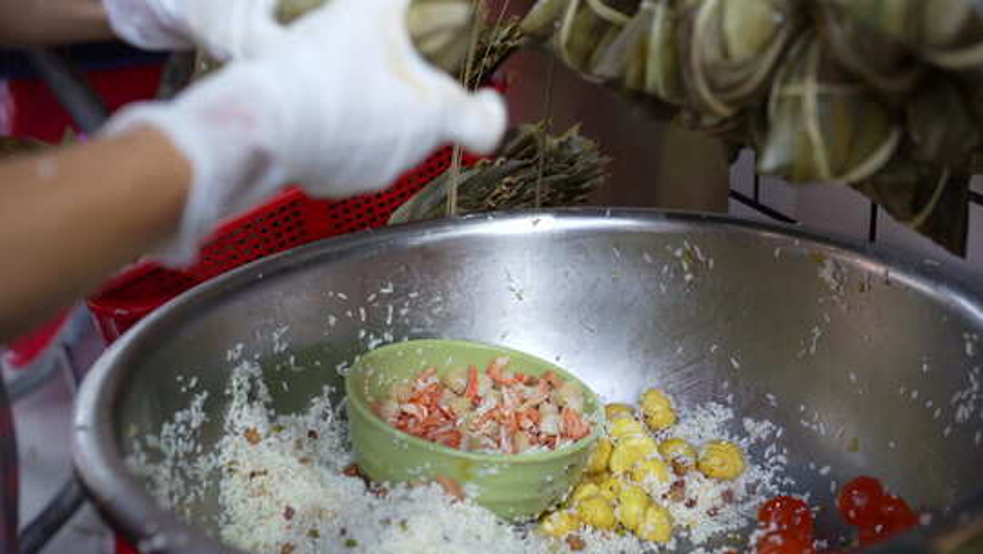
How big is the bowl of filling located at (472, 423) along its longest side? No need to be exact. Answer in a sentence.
The real-world length of the bowl of filling located at (472, 423) comes to approximately 15 centimetres.

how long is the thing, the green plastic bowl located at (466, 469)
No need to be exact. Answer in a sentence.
End to end, the green plastic bowl located at (466, 469) spans about 15 centimetres.

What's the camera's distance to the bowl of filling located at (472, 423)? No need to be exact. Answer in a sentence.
The distance from the camera to the bowl of filling located at (472, 423) is 95 centimetres.

